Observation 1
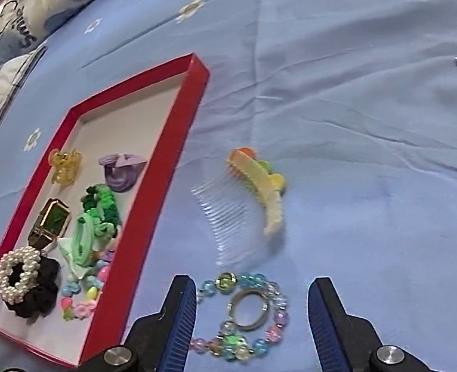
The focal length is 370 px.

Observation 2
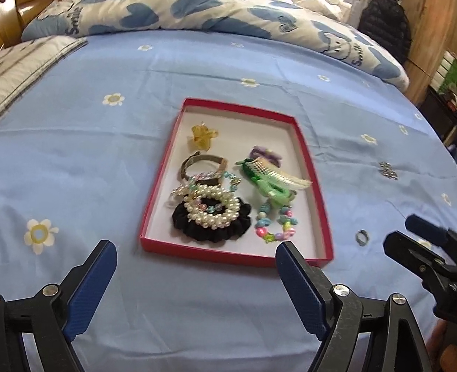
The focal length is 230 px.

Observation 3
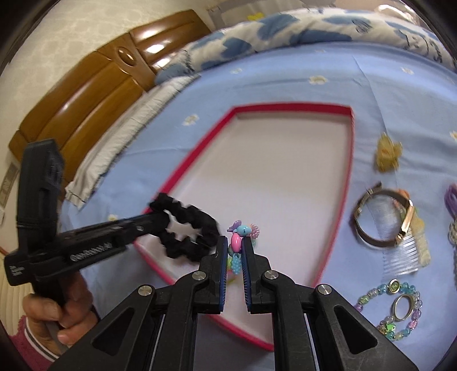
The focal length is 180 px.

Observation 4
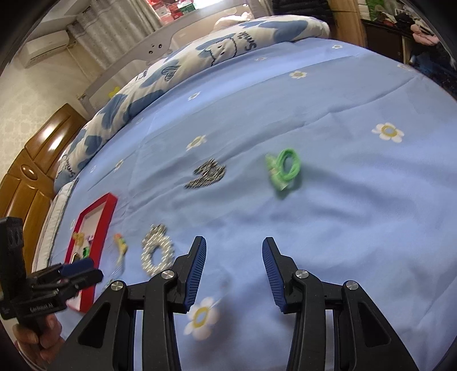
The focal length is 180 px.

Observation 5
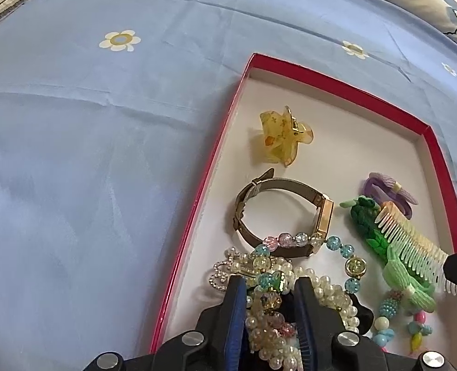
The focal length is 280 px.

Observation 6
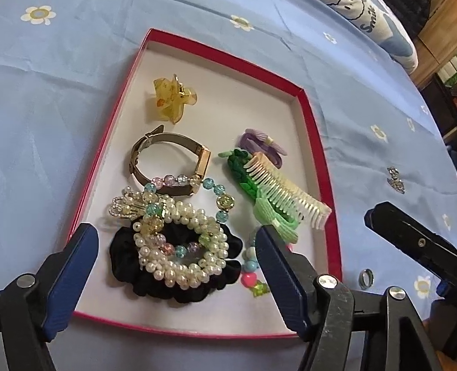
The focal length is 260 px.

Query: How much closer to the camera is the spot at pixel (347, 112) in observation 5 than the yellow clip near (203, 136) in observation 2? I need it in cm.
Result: 6.7 cm
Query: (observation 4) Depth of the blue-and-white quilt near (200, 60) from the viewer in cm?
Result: 62.4 cm
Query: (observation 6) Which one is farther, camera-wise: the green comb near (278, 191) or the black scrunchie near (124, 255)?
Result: The green comb
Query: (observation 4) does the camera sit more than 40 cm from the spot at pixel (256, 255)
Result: No
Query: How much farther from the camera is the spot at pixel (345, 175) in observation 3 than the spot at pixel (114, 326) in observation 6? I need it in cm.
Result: 2.6 cm
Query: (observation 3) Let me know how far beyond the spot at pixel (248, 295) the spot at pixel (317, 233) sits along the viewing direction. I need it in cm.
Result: 6.9 cm
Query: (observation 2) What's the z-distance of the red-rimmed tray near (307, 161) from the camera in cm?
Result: 34.6 cm
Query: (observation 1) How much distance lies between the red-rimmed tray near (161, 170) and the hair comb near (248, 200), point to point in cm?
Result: 7.9 cm
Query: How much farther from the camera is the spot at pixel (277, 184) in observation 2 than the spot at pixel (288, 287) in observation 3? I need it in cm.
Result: 22.1 cm
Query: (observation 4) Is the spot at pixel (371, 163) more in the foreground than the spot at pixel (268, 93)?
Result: Yes
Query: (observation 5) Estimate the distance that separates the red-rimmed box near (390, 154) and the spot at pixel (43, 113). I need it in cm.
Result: 32.2 cm
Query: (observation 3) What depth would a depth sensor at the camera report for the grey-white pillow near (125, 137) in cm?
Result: 52.9 cm
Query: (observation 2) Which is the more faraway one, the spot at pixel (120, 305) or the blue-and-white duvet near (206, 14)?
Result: The blue-and-white duvet near (206, 14)
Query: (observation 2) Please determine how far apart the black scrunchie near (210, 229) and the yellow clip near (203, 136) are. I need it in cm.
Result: 15.8 cm
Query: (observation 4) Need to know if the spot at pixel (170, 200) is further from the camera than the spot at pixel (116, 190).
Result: No
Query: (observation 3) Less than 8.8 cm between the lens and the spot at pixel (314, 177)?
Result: No
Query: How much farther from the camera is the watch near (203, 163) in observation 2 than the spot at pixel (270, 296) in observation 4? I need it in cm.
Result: 19.8 cm
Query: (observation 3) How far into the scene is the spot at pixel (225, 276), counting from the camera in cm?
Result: 8.5 cm
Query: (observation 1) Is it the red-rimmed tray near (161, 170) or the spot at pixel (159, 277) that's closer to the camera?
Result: The spot at pixel (159, 277)
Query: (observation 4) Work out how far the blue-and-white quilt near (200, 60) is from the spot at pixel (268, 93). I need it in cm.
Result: 53.9 cm
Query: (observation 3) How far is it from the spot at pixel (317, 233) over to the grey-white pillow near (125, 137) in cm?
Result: 65.2 cm
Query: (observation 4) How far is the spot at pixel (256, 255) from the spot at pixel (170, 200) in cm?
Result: 17.3 cm
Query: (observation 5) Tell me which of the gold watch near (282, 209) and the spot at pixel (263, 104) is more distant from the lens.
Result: The spot at pixel (263, 104)
